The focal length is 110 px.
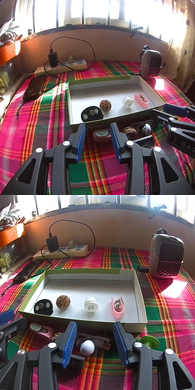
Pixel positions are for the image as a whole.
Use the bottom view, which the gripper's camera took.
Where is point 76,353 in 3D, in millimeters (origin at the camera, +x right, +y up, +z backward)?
(-33, -98, -149)

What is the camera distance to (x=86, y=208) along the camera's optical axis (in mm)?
376

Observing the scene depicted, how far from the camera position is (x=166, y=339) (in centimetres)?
15.4

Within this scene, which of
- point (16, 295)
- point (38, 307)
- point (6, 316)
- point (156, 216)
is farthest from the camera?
point (156, 216)

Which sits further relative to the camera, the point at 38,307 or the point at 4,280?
the point at 4,280

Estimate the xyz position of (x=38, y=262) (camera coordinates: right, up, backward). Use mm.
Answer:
(-250, 131, -393)

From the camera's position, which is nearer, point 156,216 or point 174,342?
point 174,342

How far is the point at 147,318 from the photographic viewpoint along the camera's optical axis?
0.629ft

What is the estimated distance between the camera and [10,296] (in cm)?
25.8

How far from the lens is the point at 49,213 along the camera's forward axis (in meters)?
0.394

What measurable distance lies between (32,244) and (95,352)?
643mm

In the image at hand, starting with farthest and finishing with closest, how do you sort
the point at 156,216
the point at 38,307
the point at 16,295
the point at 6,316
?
the point at 156,216
the point at 16,295
the point at 38,307
the point at 6,316

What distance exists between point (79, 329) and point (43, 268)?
0.302 m

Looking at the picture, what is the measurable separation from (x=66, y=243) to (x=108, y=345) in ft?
1.685

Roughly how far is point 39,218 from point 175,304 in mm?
685

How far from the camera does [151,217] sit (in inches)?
13.67

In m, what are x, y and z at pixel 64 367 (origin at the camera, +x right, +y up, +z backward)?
(-0.024, -0.054, -0.062)

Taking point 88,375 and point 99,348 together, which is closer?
point 88,375

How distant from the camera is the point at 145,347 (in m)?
0.071

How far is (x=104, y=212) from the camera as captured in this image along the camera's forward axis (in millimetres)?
380

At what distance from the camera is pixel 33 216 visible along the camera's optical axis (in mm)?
408

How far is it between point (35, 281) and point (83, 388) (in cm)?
31.4

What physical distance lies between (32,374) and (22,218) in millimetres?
651
